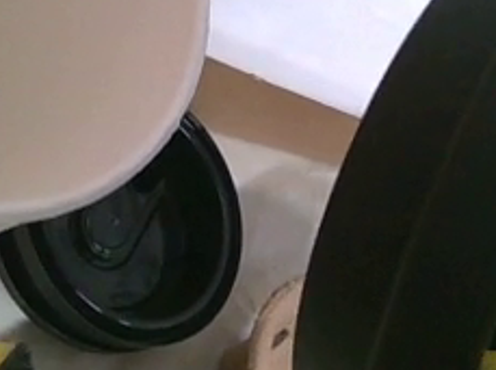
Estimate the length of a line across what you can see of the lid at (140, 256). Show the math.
Actual span ≈ 8.4 cm
Endpoints: (36, 323), (237, 195)
Apparent span = sqrt((237 - 36)^2 + (323 - 195)^2) = 238 px
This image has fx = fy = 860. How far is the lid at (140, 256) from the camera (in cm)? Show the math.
Distance from the camera = focal length * actual span / apparent span = 860 * 8.4 / 238 = 30.4 cm
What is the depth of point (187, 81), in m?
0.14
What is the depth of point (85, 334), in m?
0.26
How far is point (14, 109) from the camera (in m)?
0.18
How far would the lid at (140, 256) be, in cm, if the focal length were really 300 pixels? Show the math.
Distance from the camera = focal length * actual span / apparent span = 300 * 8.4 / 238 = 10.6 cm
